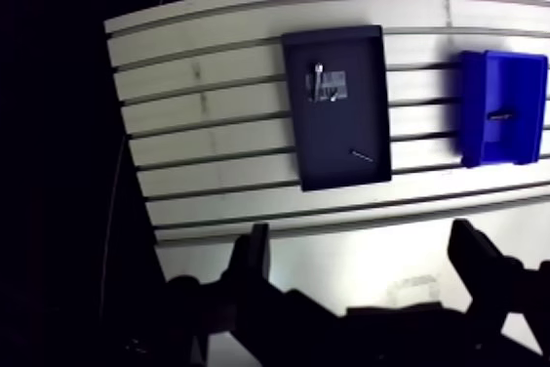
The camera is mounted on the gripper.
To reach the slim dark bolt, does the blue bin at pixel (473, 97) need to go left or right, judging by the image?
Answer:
left
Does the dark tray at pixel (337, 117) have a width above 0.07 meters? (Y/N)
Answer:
Y
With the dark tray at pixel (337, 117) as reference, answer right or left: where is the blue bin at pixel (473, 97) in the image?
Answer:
right
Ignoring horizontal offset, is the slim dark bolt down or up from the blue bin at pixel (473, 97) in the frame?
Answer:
down
